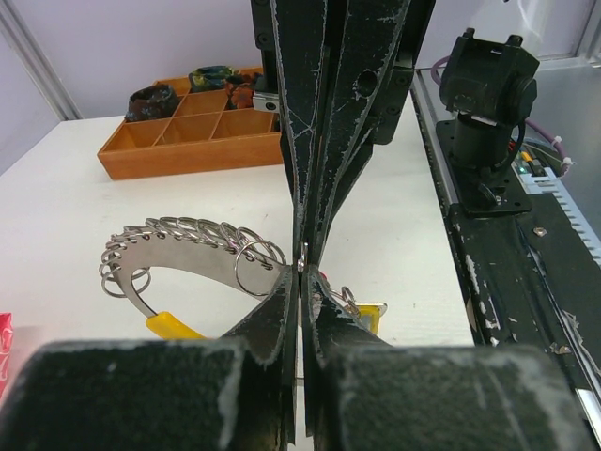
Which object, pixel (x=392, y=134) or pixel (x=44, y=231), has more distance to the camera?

pixel (x=44, y=231)

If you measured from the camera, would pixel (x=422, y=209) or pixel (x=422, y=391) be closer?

pixel (x=422, y=391)

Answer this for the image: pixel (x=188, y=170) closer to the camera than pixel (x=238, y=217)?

Nope

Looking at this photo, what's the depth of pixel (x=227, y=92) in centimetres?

57.6

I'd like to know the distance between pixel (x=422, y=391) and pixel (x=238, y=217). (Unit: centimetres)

43.4

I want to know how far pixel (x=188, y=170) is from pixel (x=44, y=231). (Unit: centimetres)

20.6

